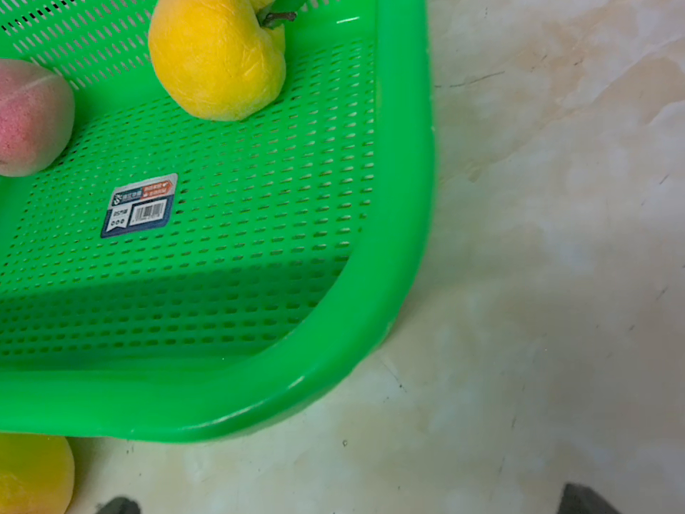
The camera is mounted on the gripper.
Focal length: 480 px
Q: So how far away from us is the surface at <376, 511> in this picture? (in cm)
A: I'd estimate 18.4 cm.
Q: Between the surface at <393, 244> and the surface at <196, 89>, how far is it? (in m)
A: Roughly 0.191 m.
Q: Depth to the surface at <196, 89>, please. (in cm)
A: Looks like 26.3 cm.
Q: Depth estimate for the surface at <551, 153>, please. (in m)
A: The surface at <551, 153> sits about 0.209 m away.
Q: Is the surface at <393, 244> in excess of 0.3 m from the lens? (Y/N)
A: N
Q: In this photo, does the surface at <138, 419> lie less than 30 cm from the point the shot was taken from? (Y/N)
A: Y
